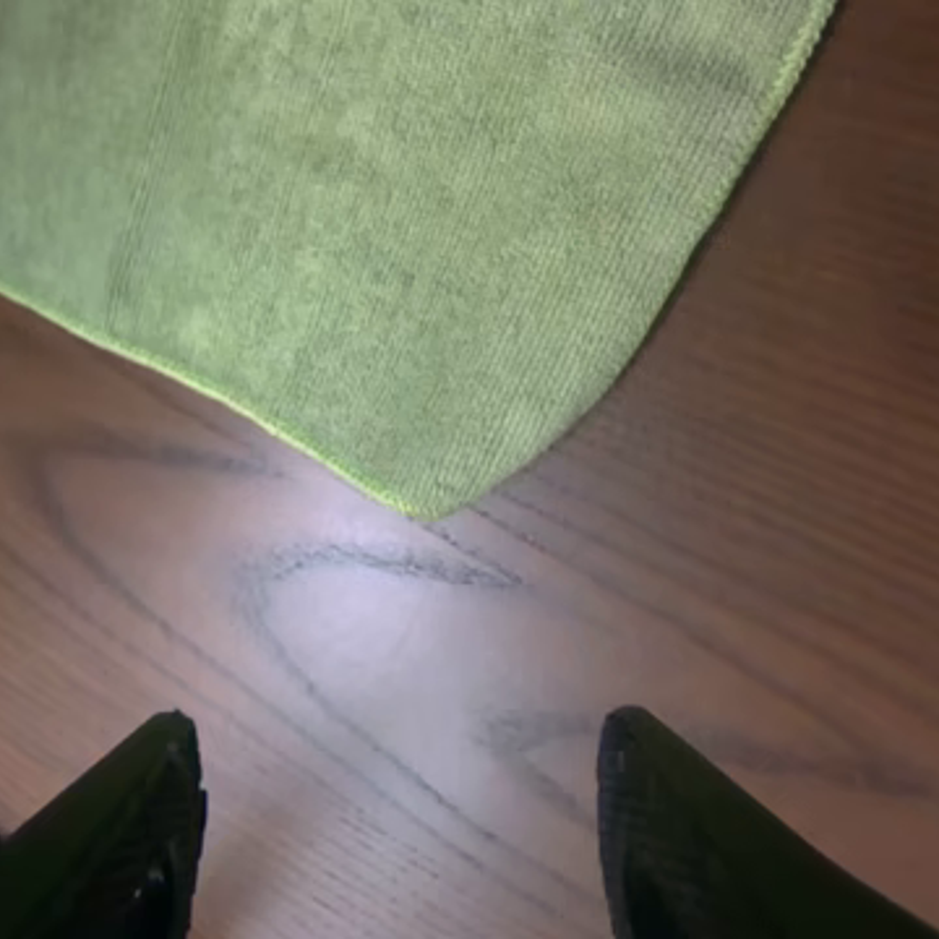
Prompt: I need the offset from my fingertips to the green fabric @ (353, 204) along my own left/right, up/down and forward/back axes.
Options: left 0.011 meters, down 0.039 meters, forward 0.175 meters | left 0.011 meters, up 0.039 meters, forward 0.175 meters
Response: left 0.011 meters, up 0.039 meters, forward 0.175 meters

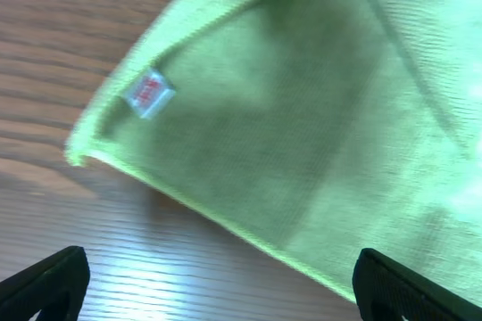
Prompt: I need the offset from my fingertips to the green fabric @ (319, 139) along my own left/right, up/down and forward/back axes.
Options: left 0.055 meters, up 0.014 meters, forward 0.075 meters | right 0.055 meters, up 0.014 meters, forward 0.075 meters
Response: right 0.055 meters, up 0.014 meters, forward 0.075 meters

